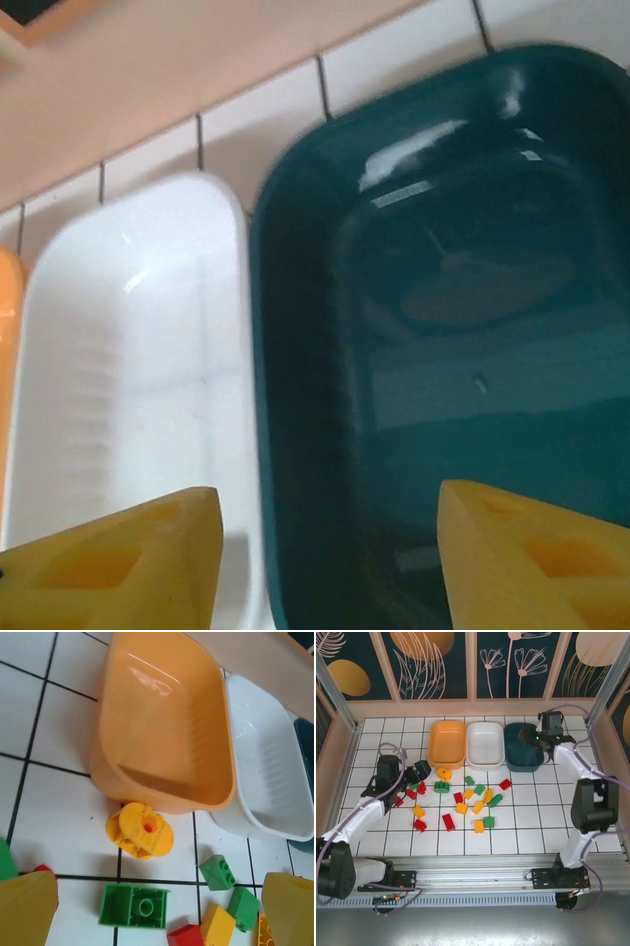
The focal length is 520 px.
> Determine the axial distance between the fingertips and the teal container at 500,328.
145 millimetres.
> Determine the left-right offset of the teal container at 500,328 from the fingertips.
83 millimetres to the right.
